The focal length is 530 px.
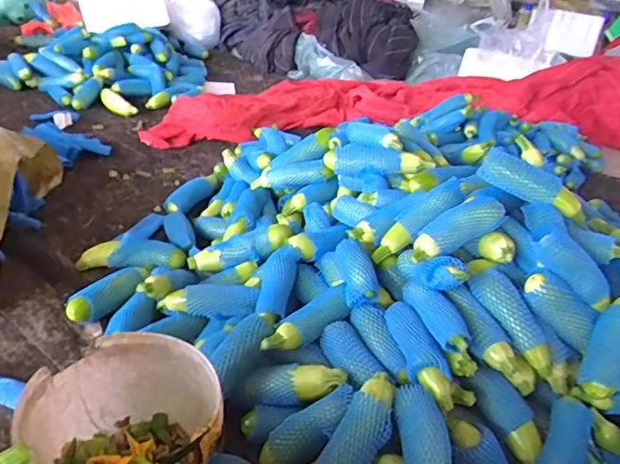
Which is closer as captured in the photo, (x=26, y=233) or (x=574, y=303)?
(x=574, y=303)

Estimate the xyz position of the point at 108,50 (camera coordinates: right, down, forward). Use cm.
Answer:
(-94.7, -85.5, 252.7)

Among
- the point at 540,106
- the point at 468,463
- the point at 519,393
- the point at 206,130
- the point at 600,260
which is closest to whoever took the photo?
the point at 468,463

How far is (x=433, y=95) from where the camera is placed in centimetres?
255.2

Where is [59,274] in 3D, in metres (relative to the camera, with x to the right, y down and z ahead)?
(-0.588, 0.101, 1.269)

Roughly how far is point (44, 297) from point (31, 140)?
0.585 m

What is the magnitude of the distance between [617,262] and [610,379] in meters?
0.276

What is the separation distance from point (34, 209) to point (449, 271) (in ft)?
3.754

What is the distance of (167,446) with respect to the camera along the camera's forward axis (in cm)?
85.5

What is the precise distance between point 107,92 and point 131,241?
1.160 metres

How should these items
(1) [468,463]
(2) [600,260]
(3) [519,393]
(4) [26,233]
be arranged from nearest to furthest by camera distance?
(1) [468,463] → (3) [519,393] → (2) [600,260] → (4) [26,233]

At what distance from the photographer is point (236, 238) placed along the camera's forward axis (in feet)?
4.124

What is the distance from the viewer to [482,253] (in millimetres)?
1059

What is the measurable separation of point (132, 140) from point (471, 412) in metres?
1.528

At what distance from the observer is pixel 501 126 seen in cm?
210.3

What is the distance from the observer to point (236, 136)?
2026mm

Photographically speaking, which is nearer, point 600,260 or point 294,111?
point 600,260

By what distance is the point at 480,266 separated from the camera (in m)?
1.043

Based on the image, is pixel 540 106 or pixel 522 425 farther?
pixel 540 106

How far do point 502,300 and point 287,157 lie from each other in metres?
0.760

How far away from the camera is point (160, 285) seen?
3.727 feet

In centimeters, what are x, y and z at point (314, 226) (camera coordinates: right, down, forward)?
(1.0, -1.2, 128.5)

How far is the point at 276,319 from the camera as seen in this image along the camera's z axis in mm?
1062
